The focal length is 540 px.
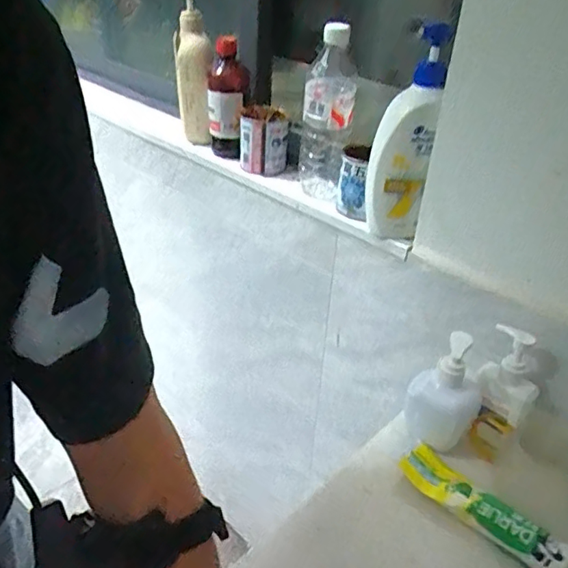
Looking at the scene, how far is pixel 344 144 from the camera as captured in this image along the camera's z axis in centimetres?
72.9

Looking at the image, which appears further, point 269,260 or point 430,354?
point 269,260

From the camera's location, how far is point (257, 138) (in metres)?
0.82

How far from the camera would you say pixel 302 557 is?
51.3 cm

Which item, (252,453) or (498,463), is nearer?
(498,463)

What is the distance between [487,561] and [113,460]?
376mm

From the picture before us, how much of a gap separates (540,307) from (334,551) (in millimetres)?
329

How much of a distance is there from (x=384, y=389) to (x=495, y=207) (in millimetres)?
295

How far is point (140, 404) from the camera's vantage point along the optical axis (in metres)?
0.33

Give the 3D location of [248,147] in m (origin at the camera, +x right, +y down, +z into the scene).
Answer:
(-0.055, -0.208, 0.818)

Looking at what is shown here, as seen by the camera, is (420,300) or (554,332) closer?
(554,332)

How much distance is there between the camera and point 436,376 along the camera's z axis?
0.59 m

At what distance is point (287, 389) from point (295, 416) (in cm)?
5.3

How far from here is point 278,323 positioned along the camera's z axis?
0.91m

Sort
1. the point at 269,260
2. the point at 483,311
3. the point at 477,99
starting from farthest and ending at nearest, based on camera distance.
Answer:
the point at 269,260 → the point at 477,99 → the point at 483,311

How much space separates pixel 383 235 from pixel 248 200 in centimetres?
26.1

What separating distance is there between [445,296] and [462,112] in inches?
13.03

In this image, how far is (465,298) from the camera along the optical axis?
0.61 m

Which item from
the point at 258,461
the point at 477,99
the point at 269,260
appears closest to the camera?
the point at 477,99

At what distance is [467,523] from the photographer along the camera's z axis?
0.53 metres

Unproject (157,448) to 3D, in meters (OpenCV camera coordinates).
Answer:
(-0.081, 0.105, 0.343)

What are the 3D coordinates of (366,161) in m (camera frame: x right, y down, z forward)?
(0.101, -0.150, 0.657)

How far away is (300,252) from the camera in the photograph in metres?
0.82
